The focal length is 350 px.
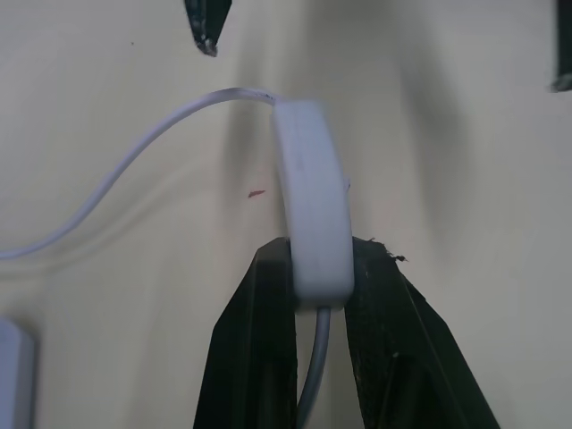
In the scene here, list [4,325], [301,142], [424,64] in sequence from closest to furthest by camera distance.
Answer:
[301,142]
[4,325]
[424,64]

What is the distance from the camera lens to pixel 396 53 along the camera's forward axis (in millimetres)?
186

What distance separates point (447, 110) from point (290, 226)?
12.4 cm

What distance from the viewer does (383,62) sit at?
0.18m

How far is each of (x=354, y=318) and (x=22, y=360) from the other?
0.12m

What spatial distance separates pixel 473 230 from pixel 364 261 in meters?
0.08

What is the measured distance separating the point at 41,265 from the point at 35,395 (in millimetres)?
54

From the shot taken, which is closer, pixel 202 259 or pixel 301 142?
pixel 301 142

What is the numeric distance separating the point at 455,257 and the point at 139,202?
0.14 metres

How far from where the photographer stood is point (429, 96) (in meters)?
0.17

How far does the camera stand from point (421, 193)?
143 mm

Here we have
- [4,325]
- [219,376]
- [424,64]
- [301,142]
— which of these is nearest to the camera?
[219,376]

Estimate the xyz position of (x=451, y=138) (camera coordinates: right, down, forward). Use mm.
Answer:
(73, -34, 154)

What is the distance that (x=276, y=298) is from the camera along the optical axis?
0.225 feet

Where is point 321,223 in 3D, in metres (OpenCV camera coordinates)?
(0.007, 0.002, 0.076)

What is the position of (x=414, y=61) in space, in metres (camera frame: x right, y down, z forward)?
(0.067, -0.081, 0.182)

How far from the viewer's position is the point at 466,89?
167 millimetres

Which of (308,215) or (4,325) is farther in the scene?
(4,325)

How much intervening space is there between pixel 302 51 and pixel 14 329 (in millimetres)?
188

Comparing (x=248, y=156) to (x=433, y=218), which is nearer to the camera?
(x=433, y=218)

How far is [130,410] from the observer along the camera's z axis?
4.68 inches

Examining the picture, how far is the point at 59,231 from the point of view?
0.16 metres

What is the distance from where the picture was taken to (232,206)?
0.15 meters
